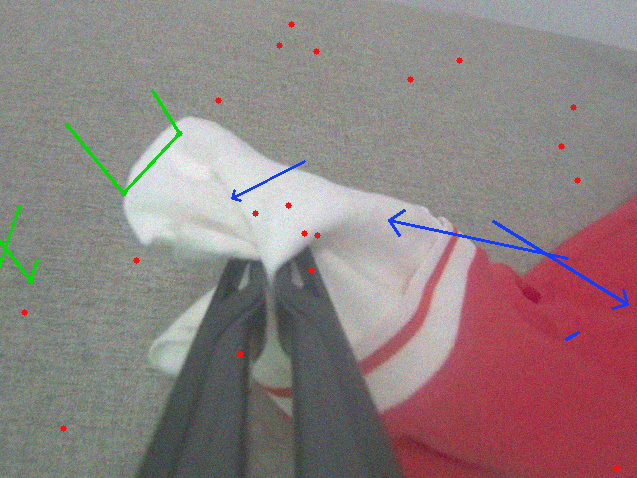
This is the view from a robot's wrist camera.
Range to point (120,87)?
Point (120,87) appears at a camera distance of 9.3 inches.
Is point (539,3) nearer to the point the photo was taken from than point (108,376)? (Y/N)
N
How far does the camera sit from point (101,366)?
From the viewpoint of this photo, point (101,366) is 6.1 inches away.
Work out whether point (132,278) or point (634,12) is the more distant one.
Between point (132,278) and point (634,12), the one lying at greater depth is point (634,12).
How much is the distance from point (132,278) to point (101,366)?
The segment joining point (132,278) and point (101,366) has a length of 1.5 inches.
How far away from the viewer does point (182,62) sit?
As far as I can tell, point (182,62) is 10.3 inches from the camera.
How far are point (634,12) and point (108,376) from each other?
The straight-line distance between point (634,12) and point (108,376) is 33.8 inches.
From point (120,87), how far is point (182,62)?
Between point (120,87) and point (182,62), the distance is 1.9 inches.
